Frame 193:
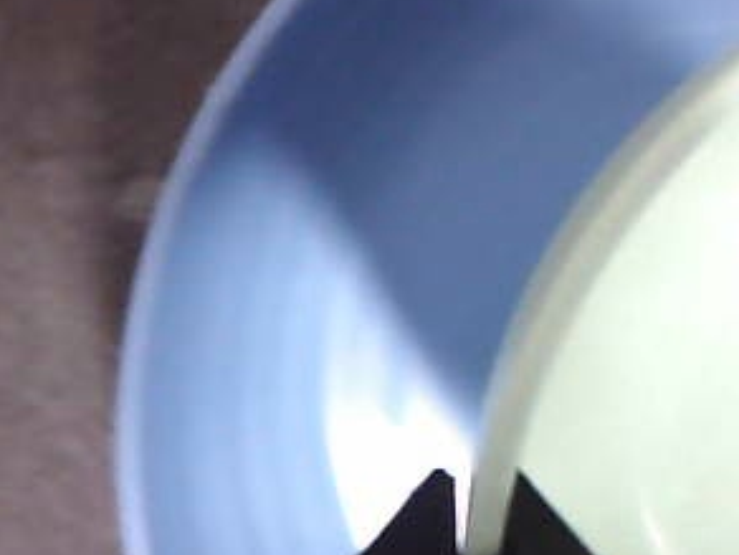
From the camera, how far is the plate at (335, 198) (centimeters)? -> 17.5 centimeters
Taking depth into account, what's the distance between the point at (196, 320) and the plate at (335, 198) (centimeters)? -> 2.8 centimeters
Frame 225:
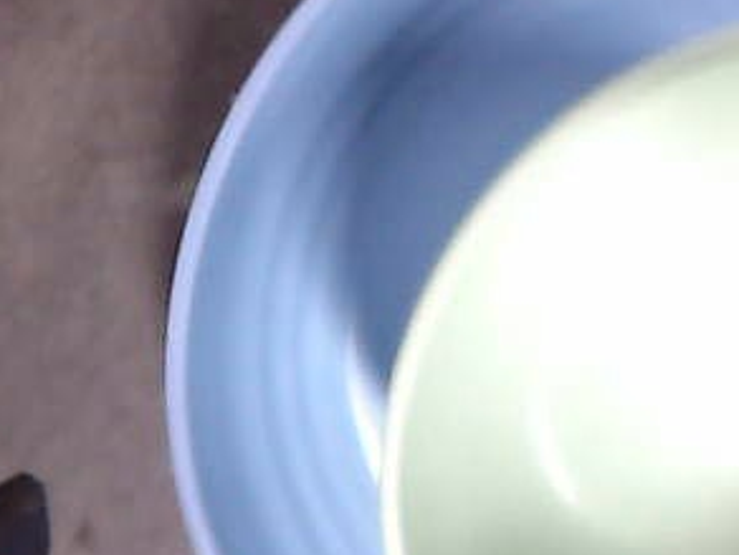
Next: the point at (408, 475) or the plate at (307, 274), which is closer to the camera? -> The point at (408, 475)
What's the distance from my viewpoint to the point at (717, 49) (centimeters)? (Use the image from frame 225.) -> 15.2 centimeters
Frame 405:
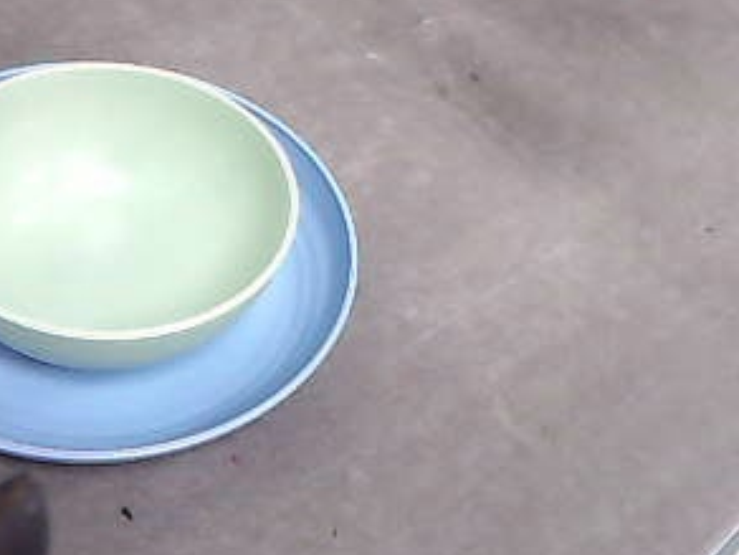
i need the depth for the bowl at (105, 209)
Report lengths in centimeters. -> 50.7 centimeters
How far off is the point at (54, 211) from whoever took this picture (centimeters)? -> 49.1 centimeters
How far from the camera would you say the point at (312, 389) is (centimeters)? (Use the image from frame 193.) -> 18.2 centimeters
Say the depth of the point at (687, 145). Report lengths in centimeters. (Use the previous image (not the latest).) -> 19.0 centimeters
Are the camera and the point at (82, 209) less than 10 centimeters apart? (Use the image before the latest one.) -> No
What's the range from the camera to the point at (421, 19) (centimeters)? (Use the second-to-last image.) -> 19.6 centimeters
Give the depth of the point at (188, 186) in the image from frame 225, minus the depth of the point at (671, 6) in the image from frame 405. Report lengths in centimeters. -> -47.5 centimeters
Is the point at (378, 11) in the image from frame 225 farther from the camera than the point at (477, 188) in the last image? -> No
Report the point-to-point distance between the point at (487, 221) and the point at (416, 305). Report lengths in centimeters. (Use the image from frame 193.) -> 1.8 centimeters
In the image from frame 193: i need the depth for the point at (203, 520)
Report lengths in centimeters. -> 17.4 centimeters
